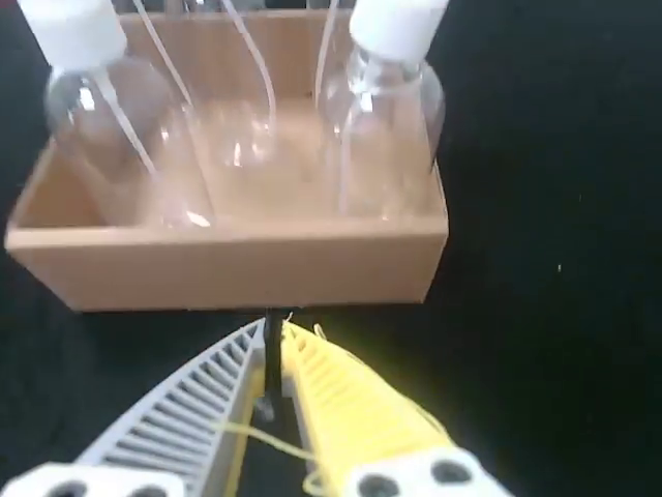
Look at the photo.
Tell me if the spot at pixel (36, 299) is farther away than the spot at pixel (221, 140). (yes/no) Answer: no
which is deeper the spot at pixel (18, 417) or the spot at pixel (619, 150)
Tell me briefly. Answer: Looks like the spot at pixel (619, 150).
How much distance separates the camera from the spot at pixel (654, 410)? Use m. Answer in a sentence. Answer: Its depth is about 0.194m.
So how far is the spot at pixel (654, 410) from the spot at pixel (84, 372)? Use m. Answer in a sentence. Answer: It comes to 0.249m.
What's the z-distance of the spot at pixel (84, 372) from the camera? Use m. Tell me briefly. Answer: Estimated at 0.216m.
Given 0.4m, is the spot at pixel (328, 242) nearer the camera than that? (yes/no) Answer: yes
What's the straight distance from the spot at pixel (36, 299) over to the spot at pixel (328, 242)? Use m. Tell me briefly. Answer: Somewhere around 0.162m.
